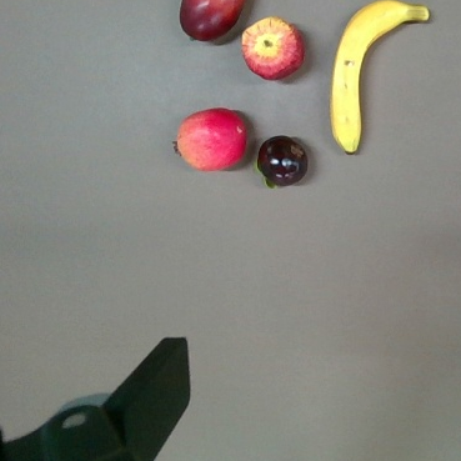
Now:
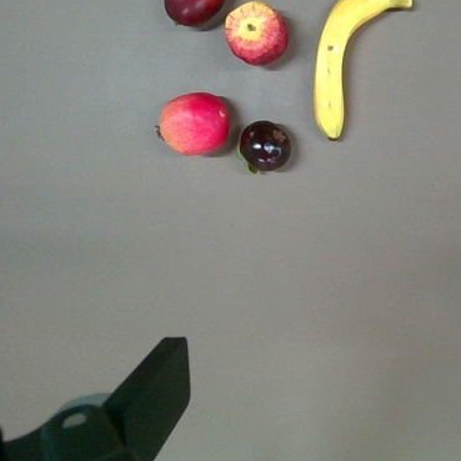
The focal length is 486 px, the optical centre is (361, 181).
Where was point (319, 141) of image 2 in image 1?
[336, 155]
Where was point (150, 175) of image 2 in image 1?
[167, 189]
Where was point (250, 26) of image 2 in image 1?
[267, 43]
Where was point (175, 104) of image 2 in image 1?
[193, 121]
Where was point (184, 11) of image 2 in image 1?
[199, 27]
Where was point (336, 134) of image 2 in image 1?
[353, 148]
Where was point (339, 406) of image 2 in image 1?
[357, 416]
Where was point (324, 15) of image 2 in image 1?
[340, 28]
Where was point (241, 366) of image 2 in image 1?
[260, 377]
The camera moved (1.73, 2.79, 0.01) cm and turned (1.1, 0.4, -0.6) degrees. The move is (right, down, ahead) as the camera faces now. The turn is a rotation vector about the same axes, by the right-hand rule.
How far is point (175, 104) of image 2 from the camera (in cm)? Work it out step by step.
In image 1: (193, 121)
Lens distortion: small
Corrected for the turn = (193, 121) rotated by (-1.1, -0.4, 0.6) degrees = (190, 129)
Disparity in y = 129 - 104 = 25 px
Pixels from centre = 129 - 181 = -52 px
Depth = (focal length * move down - pixels from centre * move ahead) / disparity = (486 * 2.79 - (-52) * 0.01) / 25 = (1355.94 - (-0.52)) / 25 = 1356.46 / 25 = 54.3 cm
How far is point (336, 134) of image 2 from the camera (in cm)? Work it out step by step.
In image 1: (353, 148)
Lens distortion: small
Corrected for the turn = (353, 148) rotated by (-1.1, -0.4, 0.6) degrees = (350, 157)
Disparity in y = 157 - 134 = 23 px
Pixels from centre = 157 - 181 = -24 px
Depth = (focal length * move down - pixels from centre * move ahead) / disparity = (486 * 2.79 - (-24) * 0.01) / 23 = (1355.94 - (-0.24)) / 23 = 1356.18 / 23 = 59.0 cm
